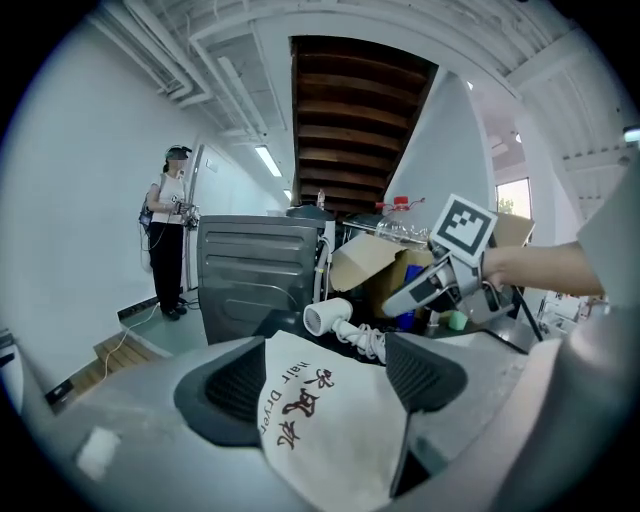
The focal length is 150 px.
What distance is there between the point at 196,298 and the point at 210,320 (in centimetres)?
134.8

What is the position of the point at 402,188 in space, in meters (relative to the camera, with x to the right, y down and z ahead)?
(0.986, -0.889, 1.675)

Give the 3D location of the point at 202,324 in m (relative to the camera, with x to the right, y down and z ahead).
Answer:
(-1.088, 0.588, 1.075)

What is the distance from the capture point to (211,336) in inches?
22.65

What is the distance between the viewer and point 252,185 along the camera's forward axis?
9.923ft

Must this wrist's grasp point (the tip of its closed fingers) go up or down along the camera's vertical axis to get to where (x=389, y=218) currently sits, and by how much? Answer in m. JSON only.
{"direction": "up", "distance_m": 0.225}

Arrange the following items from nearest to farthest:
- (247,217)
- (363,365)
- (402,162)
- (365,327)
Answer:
(363,365)
(365,327)
(247,217)
(402,162)

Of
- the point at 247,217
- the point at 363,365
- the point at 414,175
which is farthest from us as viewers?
the point at 414,175

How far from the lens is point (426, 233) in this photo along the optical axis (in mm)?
553

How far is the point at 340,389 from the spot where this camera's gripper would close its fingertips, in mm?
87

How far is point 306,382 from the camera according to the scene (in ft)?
0.46

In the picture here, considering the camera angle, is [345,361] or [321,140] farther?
[321,140]

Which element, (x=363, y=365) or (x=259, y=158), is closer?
(x=363, y=365)

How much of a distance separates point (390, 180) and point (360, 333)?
6.696 ft

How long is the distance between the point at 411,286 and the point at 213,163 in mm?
2795

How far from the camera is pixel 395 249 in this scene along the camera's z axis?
0.44 metres

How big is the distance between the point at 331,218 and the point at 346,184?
941 mm

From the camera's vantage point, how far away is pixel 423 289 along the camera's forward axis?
171 mm

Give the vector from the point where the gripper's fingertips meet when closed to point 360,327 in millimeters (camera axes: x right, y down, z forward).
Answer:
(69, 91, 187)

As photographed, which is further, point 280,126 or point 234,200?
point 234,200

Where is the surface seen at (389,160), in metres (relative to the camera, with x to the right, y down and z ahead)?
(0.810, -1.223, 1.590)

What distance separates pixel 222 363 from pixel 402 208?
0.70 metres

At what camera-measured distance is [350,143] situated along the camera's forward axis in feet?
4.67

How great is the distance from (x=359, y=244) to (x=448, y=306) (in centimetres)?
53.0

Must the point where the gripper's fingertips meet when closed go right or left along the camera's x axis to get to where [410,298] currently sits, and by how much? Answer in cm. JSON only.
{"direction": "right", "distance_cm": 10.6}

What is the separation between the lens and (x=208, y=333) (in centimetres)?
57.4

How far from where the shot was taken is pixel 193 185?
149.3 centimetres
